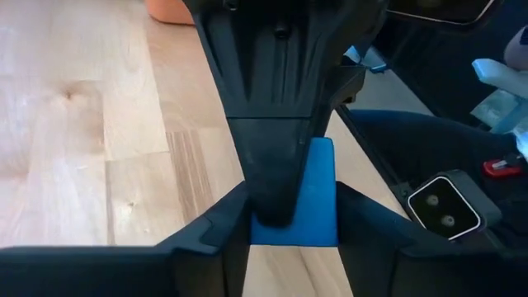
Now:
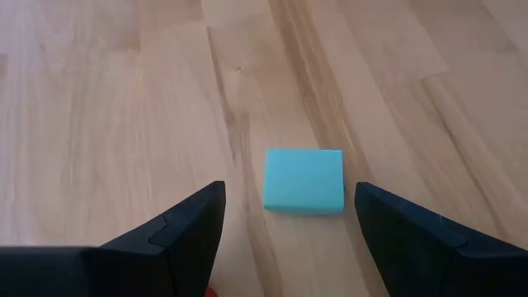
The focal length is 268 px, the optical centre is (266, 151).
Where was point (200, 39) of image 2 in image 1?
[96, 172]
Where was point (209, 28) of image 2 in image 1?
[107, 163]
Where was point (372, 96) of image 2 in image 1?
hidden
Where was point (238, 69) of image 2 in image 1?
[131, 205]
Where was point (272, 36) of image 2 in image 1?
[167, 174]
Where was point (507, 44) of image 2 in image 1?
hidden
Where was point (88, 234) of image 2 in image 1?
out of view
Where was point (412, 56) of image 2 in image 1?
hidden
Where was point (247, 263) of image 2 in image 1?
out of view
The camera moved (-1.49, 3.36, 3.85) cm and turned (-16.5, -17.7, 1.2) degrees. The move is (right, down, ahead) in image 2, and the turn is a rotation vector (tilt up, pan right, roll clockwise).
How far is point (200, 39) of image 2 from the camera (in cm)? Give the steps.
In image 1: (96, 172)
Lens distortion: small
Without the rotation = (96, 172) rotated by (16.5, 17.7, -1.2) degrees = (194, 98)
Parallax in y = 98 - 39 = 59 px
Pixels from centre = 98 - 151 = -53 px
Depth = (focal length * move down - pixels from centre * move ahead) / parallax = (268 * 3.36 - (-53) * 3.85) / 59 = (900.48 - (-204.05)) / 59 = 1104.53 / 59 = 18.7 cm
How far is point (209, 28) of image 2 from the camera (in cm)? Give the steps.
In image 1: (107, 163)
Lens distortion: small
Without the rotation = (107, 163) rotated by (16.5, 17.7, -1.2) degrees = (202, 89)
Parallax in y = 89 - 28 = 61 px
Pixels from centre = 89 - 151 = -62 px
Depth = (focal length * move down - pixels from centre * move ahead) / parallax = (268 * 3.36 - (-62) * 3.85) / 61 = (900.48 - (-238.7)) / 61 = 1139.18 / 61 = 18.7 cm
